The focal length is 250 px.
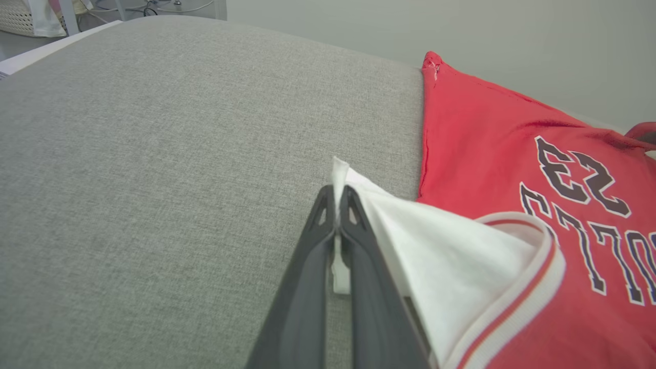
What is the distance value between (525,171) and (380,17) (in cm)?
45.2

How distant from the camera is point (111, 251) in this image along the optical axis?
0.405ft

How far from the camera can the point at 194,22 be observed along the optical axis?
32.5 cm

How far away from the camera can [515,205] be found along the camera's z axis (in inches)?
7.26

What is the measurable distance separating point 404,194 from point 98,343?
18.1cm

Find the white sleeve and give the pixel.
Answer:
(451, 266)

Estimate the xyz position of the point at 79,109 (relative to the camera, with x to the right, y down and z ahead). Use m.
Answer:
(-0.187, -0.050, 0.181)

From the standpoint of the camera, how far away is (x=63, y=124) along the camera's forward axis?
170 mm

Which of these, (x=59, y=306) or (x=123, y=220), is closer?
(x=59, y=306)

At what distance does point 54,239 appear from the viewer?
12.2 centimetres

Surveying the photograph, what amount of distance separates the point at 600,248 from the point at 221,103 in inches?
12.37

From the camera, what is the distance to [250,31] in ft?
1.088

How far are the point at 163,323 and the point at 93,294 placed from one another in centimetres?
3.7

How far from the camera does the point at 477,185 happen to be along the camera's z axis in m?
0.194

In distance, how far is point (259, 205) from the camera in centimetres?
15.2

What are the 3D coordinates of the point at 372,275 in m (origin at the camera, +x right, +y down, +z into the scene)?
(0.012, 0.026, 0.064)

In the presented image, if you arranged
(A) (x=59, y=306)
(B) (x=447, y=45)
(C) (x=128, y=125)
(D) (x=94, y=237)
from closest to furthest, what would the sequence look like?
(A) (x=59, y=306)
(D) (x=94, y=237)
(C) (x=128, y=125)
(B) (x=447, y=45)

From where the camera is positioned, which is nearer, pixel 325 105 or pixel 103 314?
pixel 103 314
